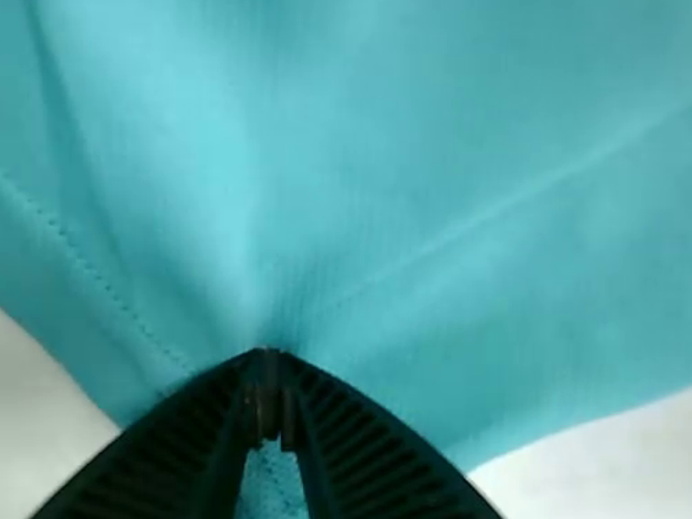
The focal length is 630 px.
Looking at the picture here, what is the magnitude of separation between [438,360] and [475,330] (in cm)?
1.0

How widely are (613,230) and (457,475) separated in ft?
0.224

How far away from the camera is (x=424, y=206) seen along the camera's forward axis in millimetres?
126

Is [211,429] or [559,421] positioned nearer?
[211,429]

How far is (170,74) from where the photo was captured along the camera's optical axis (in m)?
0.107

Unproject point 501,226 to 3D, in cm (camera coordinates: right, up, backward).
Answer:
(3.1, 0.7, -13.0)

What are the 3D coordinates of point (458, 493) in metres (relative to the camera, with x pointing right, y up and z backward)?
(0.015, -0.032, -0.087)

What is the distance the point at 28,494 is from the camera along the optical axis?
13.5 cm

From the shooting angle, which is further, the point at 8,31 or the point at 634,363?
the point at 634,363

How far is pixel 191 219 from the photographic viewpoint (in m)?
0.115

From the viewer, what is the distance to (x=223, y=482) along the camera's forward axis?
94 millimetres

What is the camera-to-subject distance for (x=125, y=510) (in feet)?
0.263

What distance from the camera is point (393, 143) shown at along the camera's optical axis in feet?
0.396

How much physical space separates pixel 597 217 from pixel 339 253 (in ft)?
0.173

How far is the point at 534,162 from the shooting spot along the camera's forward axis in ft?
0.418

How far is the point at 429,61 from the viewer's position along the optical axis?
0.116 meters

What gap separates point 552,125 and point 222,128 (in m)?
0.063

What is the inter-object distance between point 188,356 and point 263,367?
0.019 m

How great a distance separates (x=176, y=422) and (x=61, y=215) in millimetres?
45

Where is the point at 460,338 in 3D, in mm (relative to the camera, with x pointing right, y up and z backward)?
(24, -17, -134)
